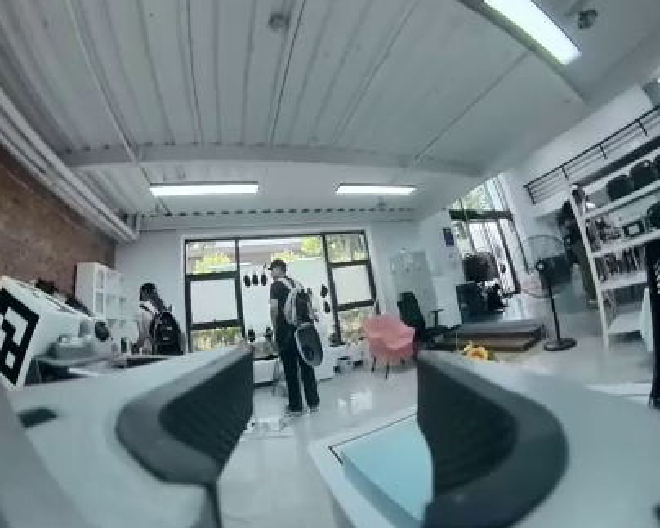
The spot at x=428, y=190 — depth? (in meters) 4.329 m
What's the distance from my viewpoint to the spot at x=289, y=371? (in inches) 100.5 in
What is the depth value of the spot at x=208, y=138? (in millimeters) 2154 mm
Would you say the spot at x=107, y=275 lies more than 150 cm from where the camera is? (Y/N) Y
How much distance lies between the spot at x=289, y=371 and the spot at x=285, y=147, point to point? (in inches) 95.8 in
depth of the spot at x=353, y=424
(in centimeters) 226.6 cm
